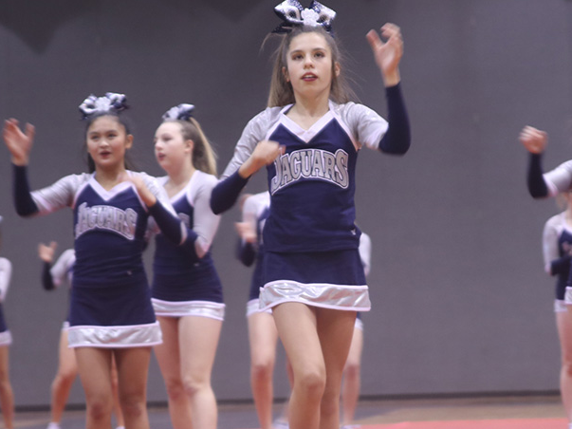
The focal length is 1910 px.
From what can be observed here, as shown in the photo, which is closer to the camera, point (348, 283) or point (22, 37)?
point (348, 283)

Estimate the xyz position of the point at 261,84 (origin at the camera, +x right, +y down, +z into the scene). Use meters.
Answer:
(-0.27, -1.40, 20.63)

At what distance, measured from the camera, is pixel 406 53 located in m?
20.4

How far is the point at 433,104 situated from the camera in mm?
20268

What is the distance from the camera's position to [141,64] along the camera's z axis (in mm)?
20810

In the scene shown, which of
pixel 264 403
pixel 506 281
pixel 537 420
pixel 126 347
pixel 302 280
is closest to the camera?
pixel 302 280

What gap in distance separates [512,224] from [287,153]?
13.5m

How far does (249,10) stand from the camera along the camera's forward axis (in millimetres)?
20623

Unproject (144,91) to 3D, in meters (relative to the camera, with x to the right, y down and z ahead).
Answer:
(-1.54, -1.34, 20.84)

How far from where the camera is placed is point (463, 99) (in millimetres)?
20232

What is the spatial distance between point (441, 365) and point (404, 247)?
1.32m

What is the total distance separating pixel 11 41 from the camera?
21.0 m

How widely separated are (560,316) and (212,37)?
26.5ft

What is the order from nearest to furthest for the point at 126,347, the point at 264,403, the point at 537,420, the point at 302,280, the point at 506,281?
1. the point at 302,280
2. the point at 126,347
3. the point at 264,403
4. the point at 537,420
5. the point at 506,281

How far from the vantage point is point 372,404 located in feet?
66.1

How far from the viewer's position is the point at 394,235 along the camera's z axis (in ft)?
66.7

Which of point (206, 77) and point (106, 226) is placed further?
point (206, 77)

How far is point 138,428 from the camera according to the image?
8395 mm

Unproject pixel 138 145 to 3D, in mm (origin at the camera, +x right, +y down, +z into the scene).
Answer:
(-1595, -746, 20725)

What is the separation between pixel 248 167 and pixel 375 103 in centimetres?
1403

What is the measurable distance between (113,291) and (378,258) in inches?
484

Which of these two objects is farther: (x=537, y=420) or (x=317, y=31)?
(x=537, y=420)

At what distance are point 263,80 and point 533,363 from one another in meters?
4.20
